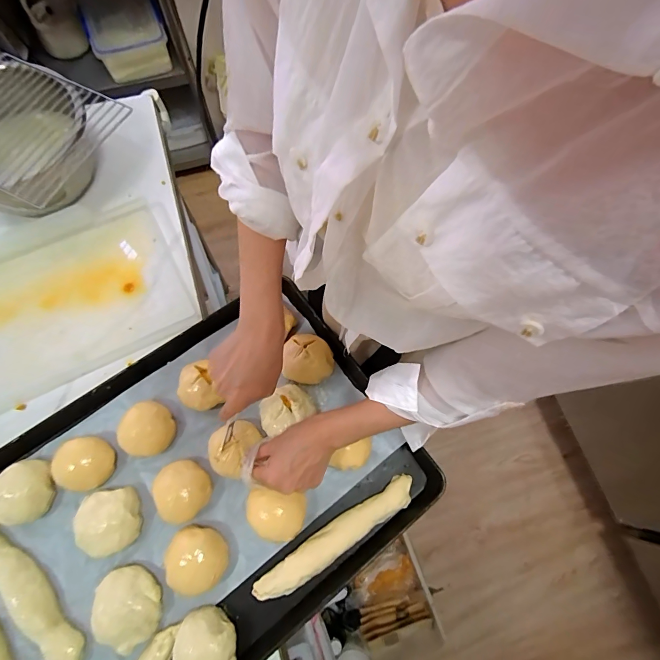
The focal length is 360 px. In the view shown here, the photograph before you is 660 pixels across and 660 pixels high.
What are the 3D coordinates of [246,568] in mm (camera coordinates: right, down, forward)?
(-108, 306, 465)

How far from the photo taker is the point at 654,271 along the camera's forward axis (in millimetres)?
155

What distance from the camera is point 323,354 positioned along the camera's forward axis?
1.738 ft

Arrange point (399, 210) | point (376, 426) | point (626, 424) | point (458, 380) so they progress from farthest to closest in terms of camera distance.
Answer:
point (626, 424) → point (376, 426) → point (458, 380) → point (399, 210)

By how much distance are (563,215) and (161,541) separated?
559mm

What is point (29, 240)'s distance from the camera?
602 millimetres

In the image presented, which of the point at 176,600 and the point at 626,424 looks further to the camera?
the point at 626,424

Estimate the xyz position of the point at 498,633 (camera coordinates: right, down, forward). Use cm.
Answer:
(54.6, 98.2, 117.2)

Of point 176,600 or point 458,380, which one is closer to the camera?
point 458,380

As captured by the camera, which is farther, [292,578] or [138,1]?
[138,1]

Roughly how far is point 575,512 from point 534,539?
176 mm

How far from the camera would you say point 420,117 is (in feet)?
0.601

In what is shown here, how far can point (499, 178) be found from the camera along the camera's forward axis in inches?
6.48

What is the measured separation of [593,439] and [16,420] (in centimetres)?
144.1

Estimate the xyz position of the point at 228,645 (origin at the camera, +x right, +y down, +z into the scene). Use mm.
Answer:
(-117, 362, 416)

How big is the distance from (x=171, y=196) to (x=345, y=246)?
498 millimetres

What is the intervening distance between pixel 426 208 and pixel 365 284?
0.136 m

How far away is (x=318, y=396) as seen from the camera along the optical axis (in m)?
0.541

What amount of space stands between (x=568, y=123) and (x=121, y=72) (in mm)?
1483

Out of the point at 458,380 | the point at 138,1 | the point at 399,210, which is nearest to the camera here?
the point at 399,210

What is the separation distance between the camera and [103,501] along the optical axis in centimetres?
46.0

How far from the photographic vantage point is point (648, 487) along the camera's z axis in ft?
3.247

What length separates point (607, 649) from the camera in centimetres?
115.2
